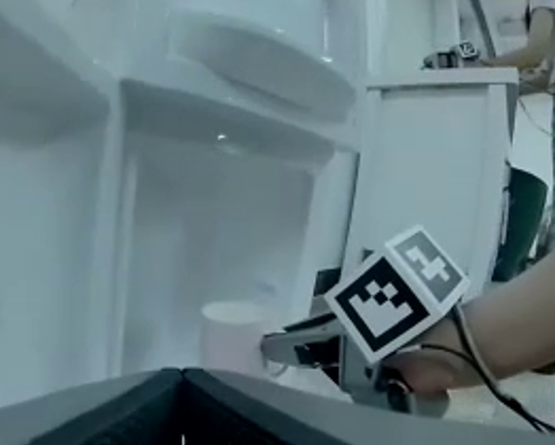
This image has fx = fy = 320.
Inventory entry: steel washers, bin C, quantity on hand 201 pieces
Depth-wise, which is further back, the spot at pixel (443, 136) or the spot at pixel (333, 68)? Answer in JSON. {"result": "spot at pixel (443, 136)"}
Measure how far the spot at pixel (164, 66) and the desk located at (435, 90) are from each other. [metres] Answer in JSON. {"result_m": 1.07}
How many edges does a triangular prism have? Nine edges
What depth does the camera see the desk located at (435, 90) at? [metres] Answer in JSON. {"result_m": 1.01}
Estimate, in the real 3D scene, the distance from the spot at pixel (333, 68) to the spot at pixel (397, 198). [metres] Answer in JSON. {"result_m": 0.91}
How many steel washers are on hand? There are 201 pieces of steel washers on hand.
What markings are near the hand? Blocky black-and-white square markers
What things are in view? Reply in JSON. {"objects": ["pale pinkish cup-like object", "gripper", "marker cube", "arm", "white shelf-like compartments", "white desk or cabinet", "black cable"]}
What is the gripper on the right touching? It seems to be touching or holding a pale pinkish, cup-like object.
